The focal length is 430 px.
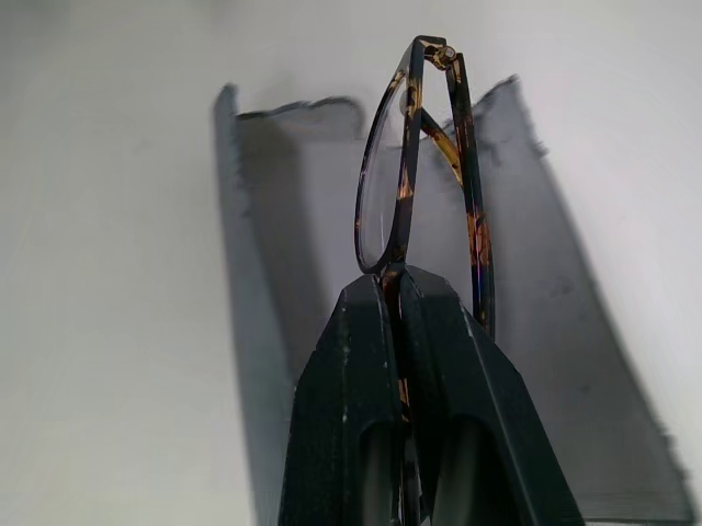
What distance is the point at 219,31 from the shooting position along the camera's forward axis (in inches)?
8.27

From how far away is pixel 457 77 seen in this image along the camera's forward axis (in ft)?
0.417

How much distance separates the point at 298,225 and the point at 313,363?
0.371 ft

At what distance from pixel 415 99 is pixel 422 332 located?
0.062 meters

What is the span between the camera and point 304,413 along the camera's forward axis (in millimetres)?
60

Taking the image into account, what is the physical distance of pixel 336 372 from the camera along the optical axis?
6.4 centimetres

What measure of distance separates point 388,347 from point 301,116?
0.154 metres

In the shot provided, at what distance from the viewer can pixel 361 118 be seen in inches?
7.98

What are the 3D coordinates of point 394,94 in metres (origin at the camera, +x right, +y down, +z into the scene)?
(0.018, -0.062, 0.160)

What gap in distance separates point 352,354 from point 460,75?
0.100 meters

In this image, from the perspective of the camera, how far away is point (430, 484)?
63 mm

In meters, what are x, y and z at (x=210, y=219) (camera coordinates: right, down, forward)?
(-0.053, -0.017, 0.170)

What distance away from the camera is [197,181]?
176 mm

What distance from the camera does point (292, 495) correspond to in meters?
0.053

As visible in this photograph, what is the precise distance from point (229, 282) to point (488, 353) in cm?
11.4

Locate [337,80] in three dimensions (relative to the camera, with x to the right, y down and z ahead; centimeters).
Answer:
(-0.4, -8.8, 21.0)

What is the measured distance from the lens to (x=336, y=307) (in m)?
0.079

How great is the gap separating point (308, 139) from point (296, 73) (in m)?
0.039
